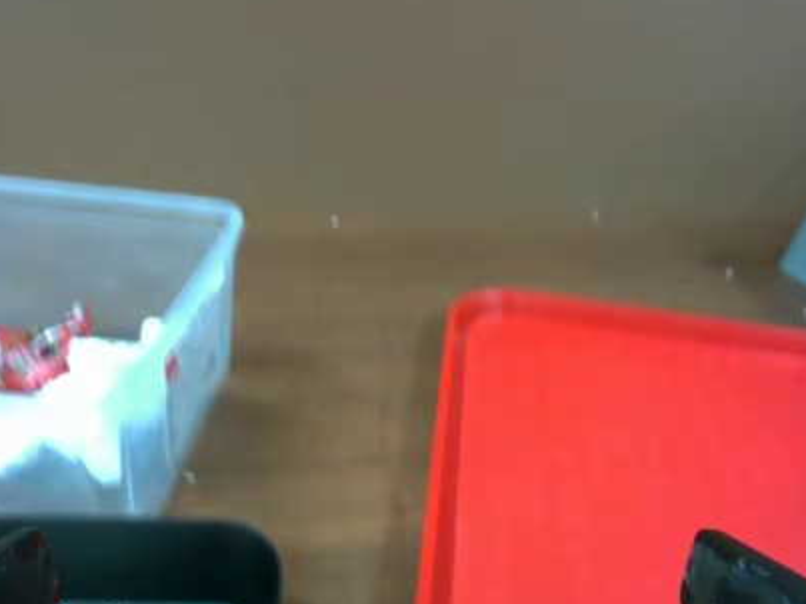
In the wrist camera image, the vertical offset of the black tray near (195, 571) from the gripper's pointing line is 11.7 centimetres down.
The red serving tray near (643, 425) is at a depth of 37.1 centimetres.
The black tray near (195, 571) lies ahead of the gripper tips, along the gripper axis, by 11.0 centimetres.
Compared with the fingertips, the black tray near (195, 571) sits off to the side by 6.8 centimetres left.
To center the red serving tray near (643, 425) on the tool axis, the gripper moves 15.4 centimetres right and 13.8 centimetres down.
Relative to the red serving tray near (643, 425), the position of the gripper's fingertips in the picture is lower.
